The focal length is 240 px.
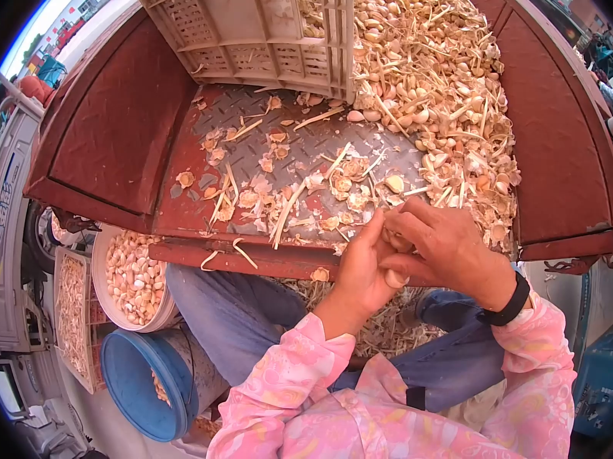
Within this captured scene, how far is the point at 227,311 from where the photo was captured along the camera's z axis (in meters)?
0.358

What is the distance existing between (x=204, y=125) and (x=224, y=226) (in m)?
0.197

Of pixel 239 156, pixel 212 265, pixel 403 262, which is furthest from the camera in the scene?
pixel 239 156

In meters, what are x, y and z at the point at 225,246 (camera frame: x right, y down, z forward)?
(-0.113, 0.023, 0.313)

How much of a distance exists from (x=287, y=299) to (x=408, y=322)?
1.092 feet

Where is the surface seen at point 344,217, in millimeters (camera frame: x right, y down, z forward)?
(51, -16, 309)

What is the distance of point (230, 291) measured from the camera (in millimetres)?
385

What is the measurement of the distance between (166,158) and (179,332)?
0.469 metres

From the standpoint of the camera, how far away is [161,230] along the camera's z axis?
1.062 feet

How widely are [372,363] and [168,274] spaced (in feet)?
1.267

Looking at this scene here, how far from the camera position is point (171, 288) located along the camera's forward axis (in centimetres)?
35.1

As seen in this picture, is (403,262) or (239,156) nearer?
(403,262)

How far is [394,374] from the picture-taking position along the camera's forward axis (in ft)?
1.024

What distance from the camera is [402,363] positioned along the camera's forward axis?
32.9 cm

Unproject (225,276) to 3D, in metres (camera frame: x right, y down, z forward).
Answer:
(-0.146, 0.083, 0.401)

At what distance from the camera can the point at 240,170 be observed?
1.120ft

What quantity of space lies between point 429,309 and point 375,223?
39.0 centimetres

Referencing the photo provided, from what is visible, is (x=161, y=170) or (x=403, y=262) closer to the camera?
(x=403, y=262)

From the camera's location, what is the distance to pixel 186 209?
12.98 inches

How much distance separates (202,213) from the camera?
0.325 m

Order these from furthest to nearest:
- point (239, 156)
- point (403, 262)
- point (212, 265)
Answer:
point (239, 156) > point (212, 265) > point (403, 262)

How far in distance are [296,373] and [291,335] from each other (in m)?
0.045

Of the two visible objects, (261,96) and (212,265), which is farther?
(261,96)
